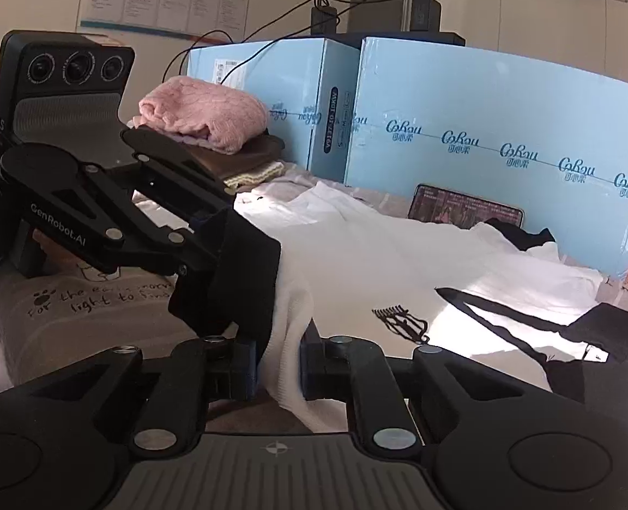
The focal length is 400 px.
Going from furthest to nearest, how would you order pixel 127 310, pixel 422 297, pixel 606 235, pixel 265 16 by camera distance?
pixel 265 16
pixel 606 235
pixel 422 297
pixel 127 310

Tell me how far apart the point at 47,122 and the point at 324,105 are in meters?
0.542

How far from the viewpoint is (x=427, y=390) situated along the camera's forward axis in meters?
0.078

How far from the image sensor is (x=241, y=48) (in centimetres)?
76.6

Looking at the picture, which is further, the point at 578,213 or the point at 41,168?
the point at 578,213

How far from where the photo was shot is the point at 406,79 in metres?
0.549

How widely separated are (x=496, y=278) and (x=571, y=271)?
0.089 m

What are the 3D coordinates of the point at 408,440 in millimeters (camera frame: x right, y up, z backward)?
(15, -29, -59)

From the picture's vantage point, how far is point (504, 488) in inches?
1.78

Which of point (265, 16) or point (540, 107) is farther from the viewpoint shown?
point (265, 16)

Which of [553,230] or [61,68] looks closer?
[61,68]

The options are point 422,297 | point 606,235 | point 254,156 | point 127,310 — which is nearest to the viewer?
point 127,310

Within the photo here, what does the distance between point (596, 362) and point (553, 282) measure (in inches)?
6.10

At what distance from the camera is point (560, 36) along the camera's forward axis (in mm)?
3041

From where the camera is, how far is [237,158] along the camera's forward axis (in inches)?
23.62

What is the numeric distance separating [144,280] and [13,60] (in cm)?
18.2

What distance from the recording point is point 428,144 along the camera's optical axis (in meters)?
0.559

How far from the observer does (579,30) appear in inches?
114.18

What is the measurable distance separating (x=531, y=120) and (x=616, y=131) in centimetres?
12.9

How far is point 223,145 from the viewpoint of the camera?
0.585 metres

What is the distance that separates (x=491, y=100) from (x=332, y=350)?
1.706ft

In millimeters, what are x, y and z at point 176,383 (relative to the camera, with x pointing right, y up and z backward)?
(-26, -25, -73)

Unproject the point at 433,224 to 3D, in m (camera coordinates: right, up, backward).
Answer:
(0.148, 0.036, -0.489)
